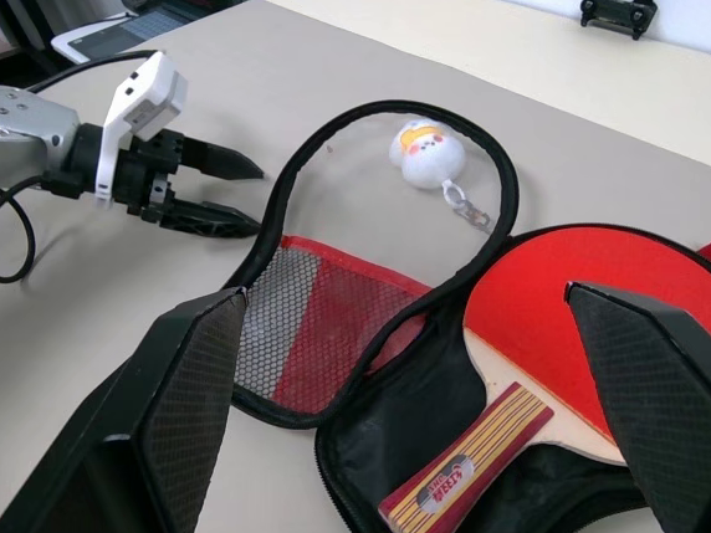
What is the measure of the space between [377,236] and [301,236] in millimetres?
57

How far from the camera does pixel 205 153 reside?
40.4 cm

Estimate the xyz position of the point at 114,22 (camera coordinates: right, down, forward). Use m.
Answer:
(-0.527, -0.535, 1.050)

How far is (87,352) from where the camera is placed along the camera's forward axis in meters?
0.317

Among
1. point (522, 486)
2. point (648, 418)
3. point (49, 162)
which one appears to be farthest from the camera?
point (49, 162)

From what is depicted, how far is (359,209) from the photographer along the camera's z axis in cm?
39.1

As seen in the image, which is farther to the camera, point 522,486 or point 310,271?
point 310,271

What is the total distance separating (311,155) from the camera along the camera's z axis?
420mm

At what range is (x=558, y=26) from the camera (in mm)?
618

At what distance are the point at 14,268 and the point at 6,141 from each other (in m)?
0.109

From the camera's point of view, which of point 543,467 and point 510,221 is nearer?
point 543,467

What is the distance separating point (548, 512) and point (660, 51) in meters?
0.562

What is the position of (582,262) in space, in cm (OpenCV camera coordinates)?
(14.8, -0.3, 31.8)

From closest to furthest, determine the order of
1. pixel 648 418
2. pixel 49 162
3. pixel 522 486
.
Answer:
pixel 648 418 → pixel 522 486 → pixel 49 162

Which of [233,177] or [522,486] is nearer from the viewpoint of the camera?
[522,486]

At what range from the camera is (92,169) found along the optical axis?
33.8cm

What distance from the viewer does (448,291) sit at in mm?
317

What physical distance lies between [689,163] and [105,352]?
483 millimetres

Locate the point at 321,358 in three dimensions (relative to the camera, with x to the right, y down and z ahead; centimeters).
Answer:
(-2.1, 5.6, 29.7)

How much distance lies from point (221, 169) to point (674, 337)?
0.389m

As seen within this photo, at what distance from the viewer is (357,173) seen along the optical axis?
421 millimetres

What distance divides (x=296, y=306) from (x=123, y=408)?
0.864 feet

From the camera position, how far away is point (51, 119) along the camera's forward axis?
0.330 m
